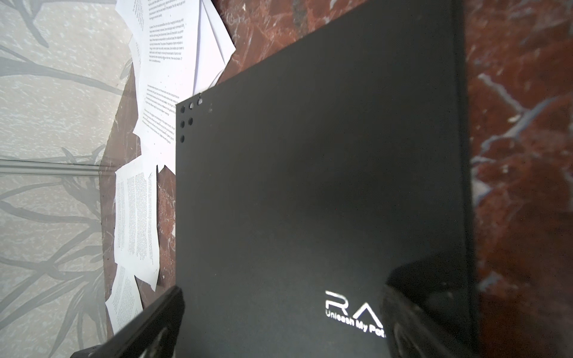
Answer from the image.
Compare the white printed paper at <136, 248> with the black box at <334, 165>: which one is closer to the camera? Between the white printed paper at <136, 248> and the black box at <334, 165>, the one that comes first in depth is the black box.
